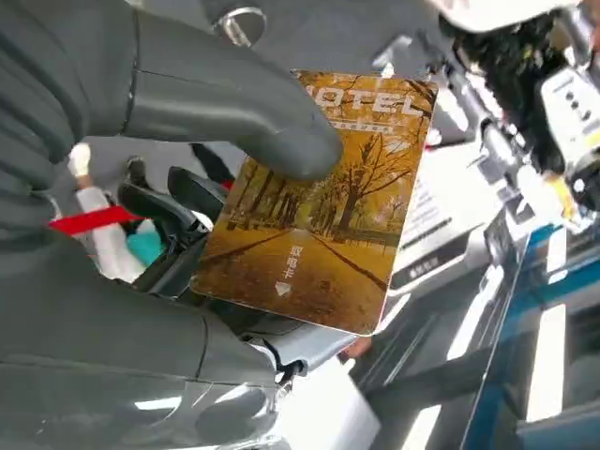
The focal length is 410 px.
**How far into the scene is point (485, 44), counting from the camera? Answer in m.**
1.68 m

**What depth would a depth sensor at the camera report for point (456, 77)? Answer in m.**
1.67 m

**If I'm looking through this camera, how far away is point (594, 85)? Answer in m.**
1.55 m

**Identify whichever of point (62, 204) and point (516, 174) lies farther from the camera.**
point (62, 204)

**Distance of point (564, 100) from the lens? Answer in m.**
1.54 m

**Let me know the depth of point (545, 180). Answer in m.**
1.69 m

